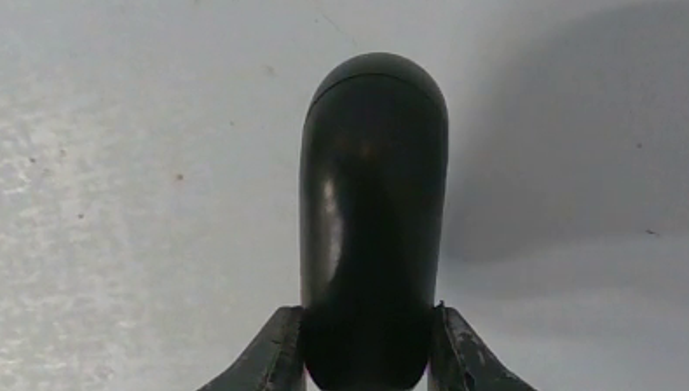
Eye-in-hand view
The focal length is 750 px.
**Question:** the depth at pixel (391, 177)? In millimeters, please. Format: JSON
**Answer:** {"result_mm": 115}

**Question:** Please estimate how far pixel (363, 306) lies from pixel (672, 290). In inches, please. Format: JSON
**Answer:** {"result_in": 2.7}

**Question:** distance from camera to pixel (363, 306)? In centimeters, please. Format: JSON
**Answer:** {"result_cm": 12.2}

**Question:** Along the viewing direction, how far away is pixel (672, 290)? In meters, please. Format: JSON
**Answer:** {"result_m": 0.149}

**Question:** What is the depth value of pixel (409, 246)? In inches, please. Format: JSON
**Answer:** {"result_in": 4.7}

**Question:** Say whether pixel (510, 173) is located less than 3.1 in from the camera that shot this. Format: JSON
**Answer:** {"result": false}

